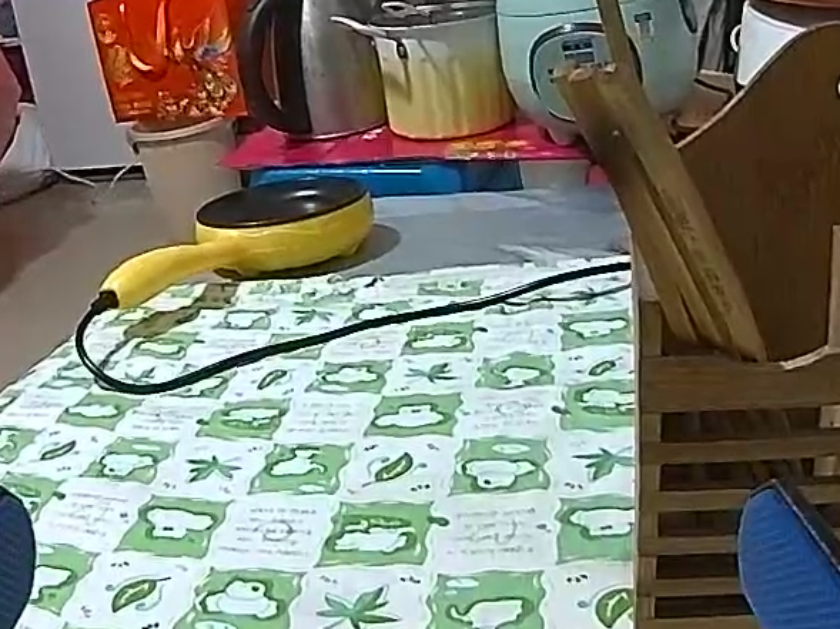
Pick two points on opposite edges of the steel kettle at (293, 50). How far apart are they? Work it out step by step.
Actual size ≈ 15.8 cm
Opposite edges: (239, 56), (368, 42)
Apparent size = √((368 − 239)² + (56 − 42)²) = 130 px
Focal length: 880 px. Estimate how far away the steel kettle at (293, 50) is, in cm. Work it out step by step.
Depth = focal length × actual size / apparent size = 880 × 15.8 / 130 = 107.0 cm
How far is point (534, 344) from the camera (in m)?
0.505
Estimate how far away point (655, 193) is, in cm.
19.6
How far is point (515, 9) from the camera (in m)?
0.910
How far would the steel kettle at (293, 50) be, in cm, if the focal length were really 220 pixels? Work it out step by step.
Depth = focal length × actual size / apparent size = 220 × 15.8 / 130 = 26.7 cm
